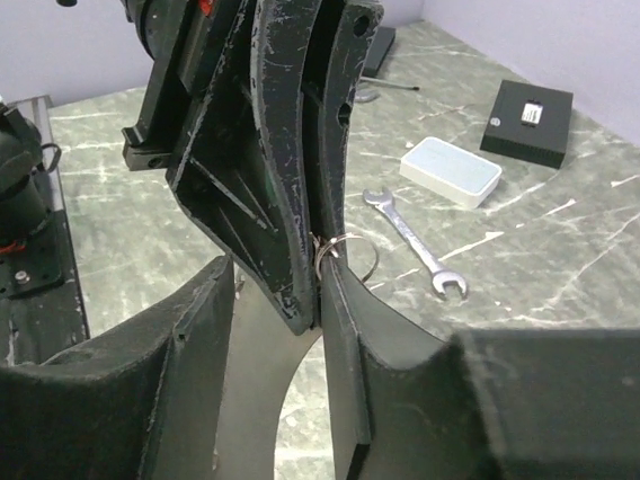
How far in front of the end effector tip, along its axis, is the wrench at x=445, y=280? Round it. Spell it out. Seven inches
Say whether the arm needs to shift left or right to align with the wrench. Right
